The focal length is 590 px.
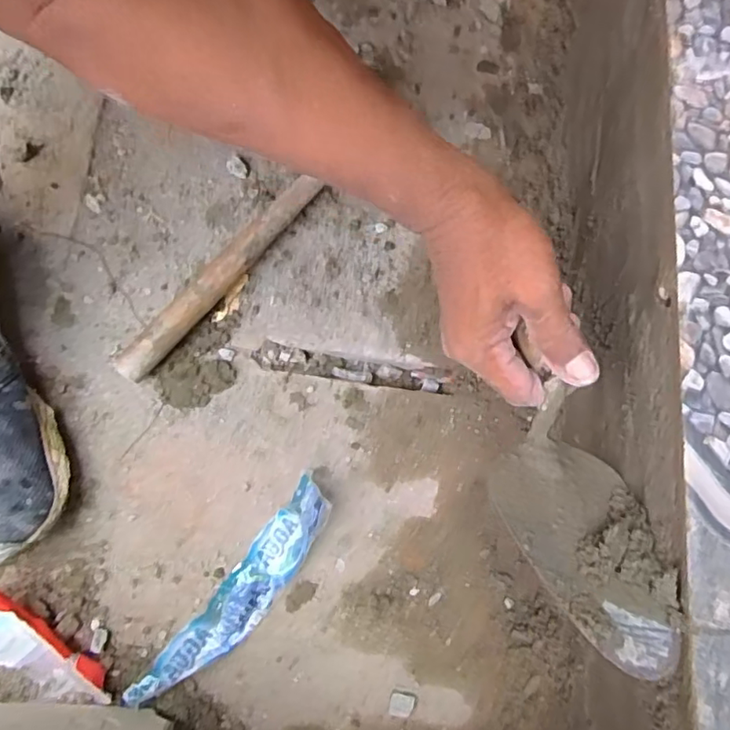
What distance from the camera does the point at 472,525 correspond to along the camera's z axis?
1.586 ft

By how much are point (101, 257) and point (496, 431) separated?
36.3 cm

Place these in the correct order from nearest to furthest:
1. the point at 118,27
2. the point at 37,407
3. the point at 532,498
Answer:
the point at 118,27 < the point at 532,498 < the point at 37,407

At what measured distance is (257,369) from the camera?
0.495 m

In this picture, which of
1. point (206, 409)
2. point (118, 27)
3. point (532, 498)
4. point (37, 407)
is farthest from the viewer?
point (206, 409)

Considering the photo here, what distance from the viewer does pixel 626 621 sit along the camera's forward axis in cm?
29.6

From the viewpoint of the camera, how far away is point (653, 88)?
37.9 cm

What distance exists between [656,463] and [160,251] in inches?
16.05

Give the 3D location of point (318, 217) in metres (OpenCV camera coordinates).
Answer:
(-0.041, -0.130, 0.524)

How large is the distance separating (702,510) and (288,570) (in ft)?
0.949

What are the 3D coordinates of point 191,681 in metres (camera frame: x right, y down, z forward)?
(-0.128, 0.233, 0.438)

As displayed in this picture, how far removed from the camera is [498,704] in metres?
0.461

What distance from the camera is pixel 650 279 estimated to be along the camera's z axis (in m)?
0.369

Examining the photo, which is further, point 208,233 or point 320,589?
point 208,233

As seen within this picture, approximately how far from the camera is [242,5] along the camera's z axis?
0.270 metres

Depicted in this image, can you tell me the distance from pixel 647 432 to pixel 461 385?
0.590 feet

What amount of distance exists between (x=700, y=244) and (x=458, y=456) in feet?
0.793

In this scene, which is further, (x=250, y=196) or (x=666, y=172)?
(x=250, y=196)

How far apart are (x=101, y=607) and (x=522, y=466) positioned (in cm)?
32.9

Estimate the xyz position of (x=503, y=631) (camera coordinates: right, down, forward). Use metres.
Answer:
(0.109, 0.209, 0.467)

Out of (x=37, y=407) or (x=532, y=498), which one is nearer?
(x=532, y=498)

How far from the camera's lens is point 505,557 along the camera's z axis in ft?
1.575

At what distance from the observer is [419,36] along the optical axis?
0.572 metres
